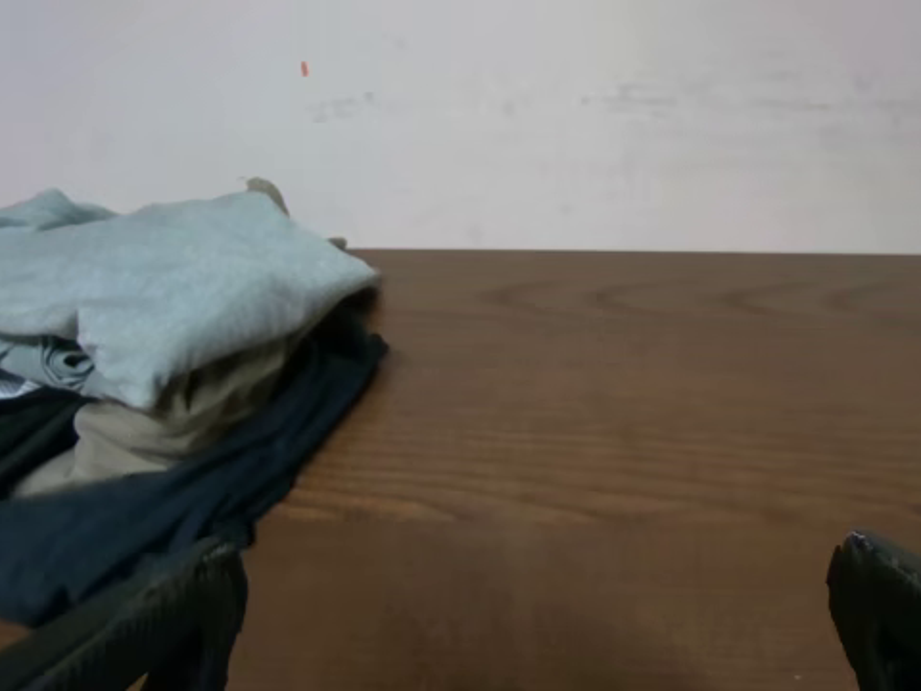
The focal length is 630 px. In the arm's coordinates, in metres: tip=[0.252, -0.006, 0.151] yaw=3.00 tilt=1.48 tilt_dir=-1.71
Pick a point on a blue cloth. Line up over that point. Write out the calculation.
Blue cloth: at (25, 555)
Going straight down, the gripper lands: below the image
Gap right in the image ≈ -0.206 m
Gap up in the image ≈ 0.105 m
Image right, in the arm's axes = (cos(yaw), sin(yaw)) = (cos(3.00), sin(3.00)) = (-0.990, 0.141)
Image up, in the arm's axes = (-sin(yaw), cos(yaw)) = (-0.141, -0.990)
Move = gap right · image right + gap up · image up = -0.206 · (-0.990, 0.141) + 0.105 · (-0.141, -0.990) = (0.189, -0.133) m
New position = tip + move = (0.252, -0.006) + (0.189, -0.133) = (0.441, -0.139) m
Distance to move = √(0.189² + (-0.133)²) = 0.231 m
Lined up to begin with (within 0.02 m)? 0.231 ≥ 0.02, so no
